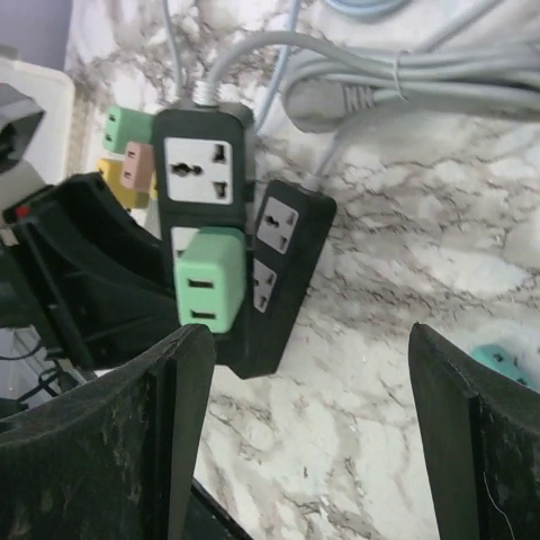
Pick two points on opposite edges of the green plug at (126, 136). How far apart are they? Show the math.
Actual span ≈ 3.7 cm
Edges: (124, 151), (131, 110)
Apparent span = sqrt((131 - 124)^2 + (151 - 110)^2) = 42 px
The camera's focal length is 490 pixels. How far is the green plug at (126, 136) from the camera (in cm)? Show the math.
Distance from the camera = focal length * actual span / apparent span = 490 * 3.7 / 42 = 43.2 cm
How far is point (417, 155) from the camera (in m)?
0.324
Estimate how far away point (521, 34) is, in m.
0.280
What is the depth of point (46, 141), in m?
0.660
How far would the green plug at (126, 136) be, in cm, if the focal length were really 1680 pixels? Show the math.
Distance from the camera = focal length * actual span / apparent span = 1680 * 3.7 / 42 = 148.0 cm
